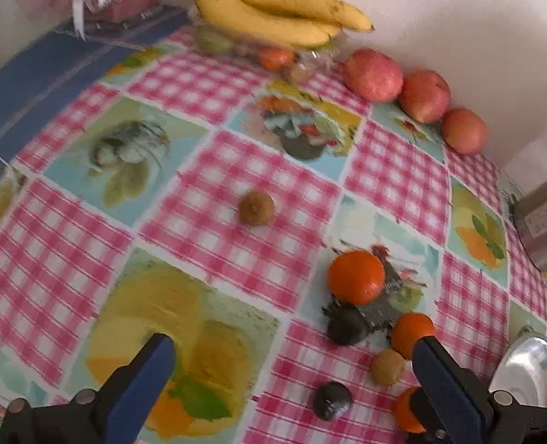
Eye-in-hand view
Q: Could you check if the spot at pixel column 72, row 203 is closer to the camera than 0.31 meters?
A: Yes.
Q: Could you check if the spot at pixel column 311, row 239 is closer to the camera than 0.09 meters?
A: No.
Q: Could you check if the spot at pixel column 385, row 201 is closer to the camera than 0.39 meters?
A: Yes.
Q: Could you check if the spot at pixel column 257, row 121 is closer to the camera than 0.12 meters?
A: No.
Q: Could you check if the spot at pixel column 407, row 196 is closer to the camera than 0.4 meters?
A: Yes.
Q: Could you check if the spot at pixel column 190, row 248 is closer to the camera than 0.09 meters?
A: No.
